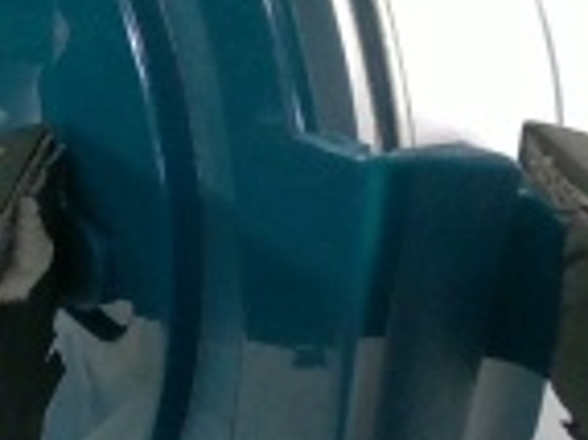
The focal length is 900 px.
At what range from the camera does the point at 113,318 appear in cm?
9.8

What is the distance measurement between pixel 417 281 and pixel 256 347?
1.7 centimetres

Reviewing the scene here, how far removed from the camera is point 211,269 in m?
0.088

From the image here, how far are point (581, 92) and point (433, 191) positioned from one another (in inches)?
5.12

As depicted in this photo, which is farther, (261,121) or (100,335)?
(100,335)

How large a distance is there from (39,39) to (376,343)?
59 mm

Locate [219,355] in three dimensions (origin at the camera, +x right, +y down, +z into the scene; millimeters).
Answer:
(-7, 13, 88)

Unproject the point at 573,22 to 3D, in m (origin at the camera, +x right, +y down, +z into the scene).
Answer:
(0.061, -0.043, 0.198)

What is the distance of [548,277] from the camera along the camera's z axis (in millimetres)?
89

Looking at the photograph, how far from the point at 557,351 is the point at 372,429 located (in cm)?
2.4

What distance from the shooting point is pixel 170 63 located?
86 millimetres

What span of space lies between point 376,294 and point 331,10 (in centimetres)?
2.5

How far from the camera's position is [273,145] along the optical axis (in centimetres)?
7.7

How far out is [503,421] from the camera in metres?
0.099

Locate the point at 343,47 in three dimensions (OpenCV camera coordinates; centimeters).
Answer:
(0.4, -1.5, 7.7)

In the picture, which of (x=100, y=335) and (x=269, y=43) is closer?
(x=269, y=43)

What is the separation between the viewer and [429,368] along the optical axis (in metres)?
0.078

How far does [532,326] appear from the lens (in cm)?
9.0

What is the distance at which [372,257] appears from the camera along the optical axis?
72mm

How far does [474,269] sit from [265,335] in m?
0.019
